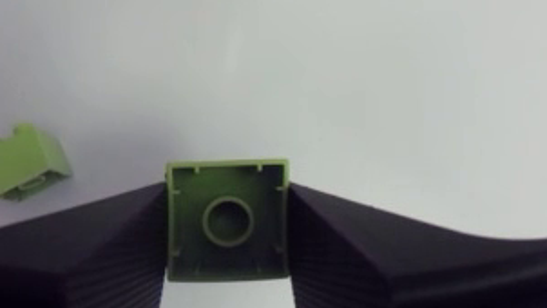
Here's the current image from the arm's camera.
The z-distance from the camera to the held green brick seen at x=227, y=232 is 0.10 m.
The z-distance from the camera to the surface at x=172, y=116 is 0.18 m.
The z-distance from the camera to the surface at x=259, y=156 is 0.19 m.
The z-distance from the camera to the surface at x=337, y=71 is 0.20 m.
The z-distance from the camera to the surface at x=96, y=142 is 0.18 m.
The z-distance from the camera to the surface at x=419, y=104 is 0.21 m.
